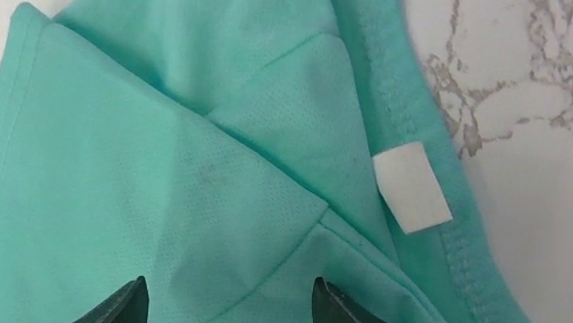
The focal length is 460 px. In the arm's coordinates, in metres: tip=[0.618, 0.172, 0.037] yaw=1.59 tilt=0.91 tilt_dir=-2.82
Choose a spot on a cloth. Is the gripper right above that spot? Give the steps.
Cloth: at (154, 123)
Going straight down, the gripper lands at: (235, 290)
Offset right in the image ~ -0.029 m
Offset up in the image ~ 0.058 m
Image right, in the arm's axes = (cos(yaw), sin(yaw)) = (cos(1.59), sin(1.59)) = (-0.019, 1.000)
Image up, in the arm's axes = (-sin(yaw), cos(yaw)) = (-1.000, -0.019)
Move = offset right * image right + offset up * image up = -0.029 * (-0.019, 1.000) + 0.058 * (-1.000, -0.019) = (-0.057, -0.030) m
Target = tip + move = (0.618, 0.172) + (-0.057, -0.030) = (0.561, 0.142) m
Length of the move = sqrt((-0.057)**2 + (-0.030)**2) = 0.064 m
Lined up (within 0.02 m)? 0.064 >= 0.02, so no
